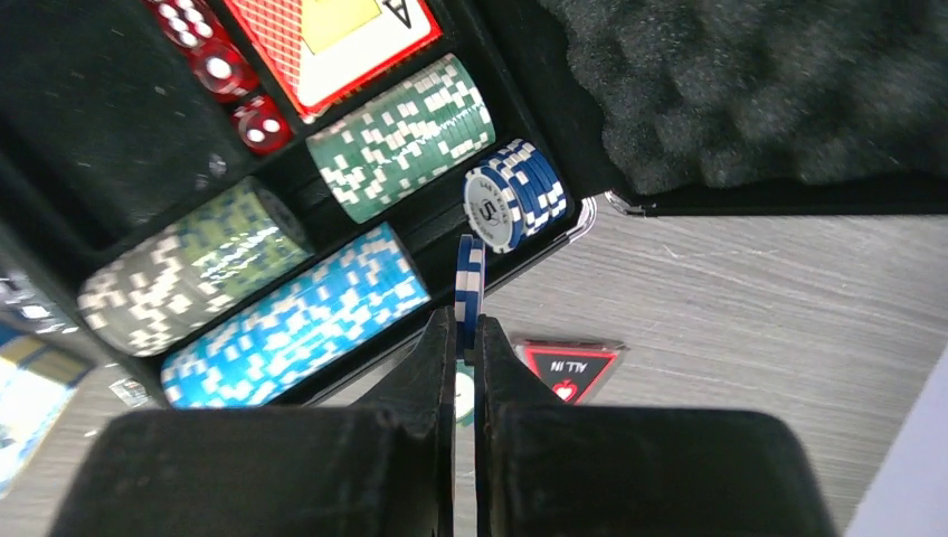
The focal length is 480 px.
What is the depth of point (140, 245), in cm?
18.7
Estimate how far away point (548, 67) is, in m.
0.192
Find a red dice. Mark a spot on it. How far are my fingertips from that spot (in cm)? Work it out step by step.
Where the fingertips would meet: pixel (466, 324), depth ~ 14.9 cm
Red dice: pixel (262, 125), depth ~ 19.0 cm
Ahead = object depth - fingertip depth = 19.0 - 14.9 = 4.1 cm
Right of the fingertips ~ -8.2 cm
Down from the fingertips ~ -7.4 cm
Distance = sqrt(ahead**2 + right**2 + down**2) = sqrt(4.1**2 + (-8.2)**2 + (-7.4)**2) = 11.8 cm
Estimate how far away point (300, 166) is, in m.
0.204
